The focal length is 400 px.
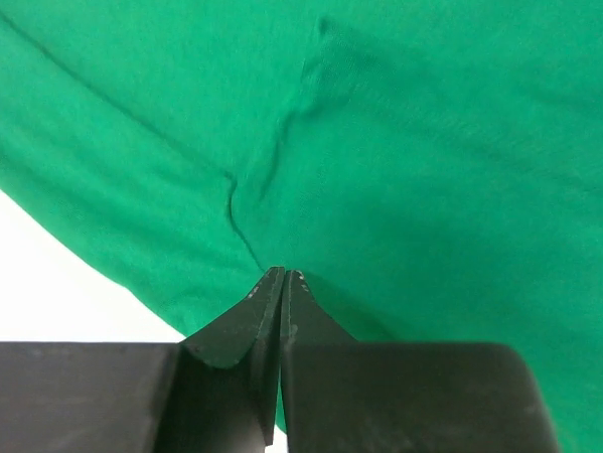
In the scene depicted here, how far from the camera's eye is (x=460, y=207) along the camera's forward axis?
0.461 ft

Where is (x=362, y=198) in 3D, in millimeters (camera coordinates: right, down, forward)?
(24, -11, 153)

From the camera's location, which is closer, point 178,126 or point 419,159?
point 419,159

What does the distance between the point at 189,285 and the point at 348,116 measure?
11.0 centimetres

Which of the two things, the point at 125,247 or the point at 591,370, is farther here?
the point at 125,247

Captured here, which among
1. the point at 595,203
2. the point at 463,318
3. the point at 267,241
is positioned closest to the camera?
the point at 595,203

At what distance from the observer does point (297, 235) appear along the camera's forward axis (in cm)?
16.6

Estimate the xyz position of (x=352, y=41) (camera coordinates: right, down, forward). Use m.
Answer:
(0.019, -0.067, 0.145)

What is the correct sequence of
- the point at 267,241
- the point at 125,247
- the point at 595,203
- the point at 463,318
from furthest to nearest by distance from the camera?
1. the point at 125,247
2. the point at 267,241
3. the point at 463,318
4. the point at 595,203

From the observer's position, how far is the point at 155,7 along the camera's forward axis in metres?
0.173

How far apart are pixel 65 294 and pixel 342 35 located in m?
0.207

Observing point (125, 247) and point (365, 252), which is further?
point (125, 247)

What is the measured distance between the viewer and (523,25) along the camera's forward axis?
0.125 metres

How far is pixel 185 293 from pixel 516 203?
14.9 centimetres

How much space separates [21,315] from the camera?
9.76 inches

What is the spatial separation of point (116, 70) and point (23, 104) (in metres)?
0.067

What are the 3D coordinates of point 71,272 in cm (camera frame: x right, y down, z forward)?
(-13.2, 2.6, 22.4)

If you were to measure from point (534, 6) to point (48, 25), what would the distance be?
21.5 centimetres

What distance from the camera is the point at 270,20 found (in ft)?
0.509

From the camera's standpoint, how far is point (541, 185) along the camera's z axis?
0.129 metres

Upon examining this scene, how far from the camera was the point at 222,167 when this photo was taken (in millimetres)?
173

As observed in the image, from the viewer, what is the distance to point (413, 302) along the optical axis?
0.505 feet

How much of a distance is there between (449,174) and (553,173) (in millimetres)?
32
